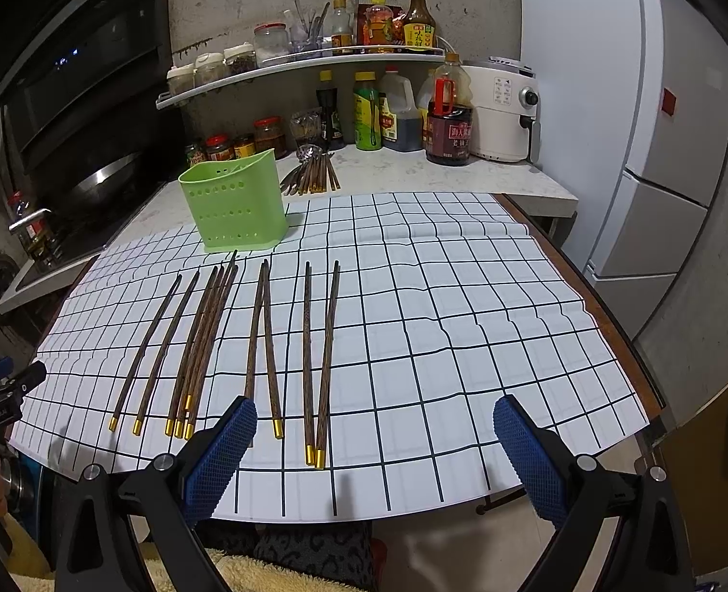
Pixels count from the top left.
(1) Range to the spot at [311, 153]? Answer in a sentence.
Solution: From the viewpoint of this photo, the spot at [311, 153] is 73.4 cm away.
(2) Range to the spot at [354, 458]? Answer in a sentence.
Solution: From the viewpoint of this photo, the spot at [354, 458] is 20.7 cm away.
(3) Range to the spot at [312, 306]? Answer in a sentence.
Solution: From the viewpoint of this photo, the spot at [312, 306] is 33.2 cm away.
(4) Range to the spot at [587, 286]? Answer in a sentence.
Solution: From the viewpoint of this photo, the spot at [587, 286] is 33.4 cm away.
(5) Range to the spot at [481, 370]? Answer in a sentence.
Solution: From the viewpoint of this photo, the spot at [481, 370] is 25.4 cm away.
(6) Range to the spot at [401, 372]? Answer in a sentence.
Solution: From the viewpoint of this photo, the spot at [401, 372] is 26.0 cm away.
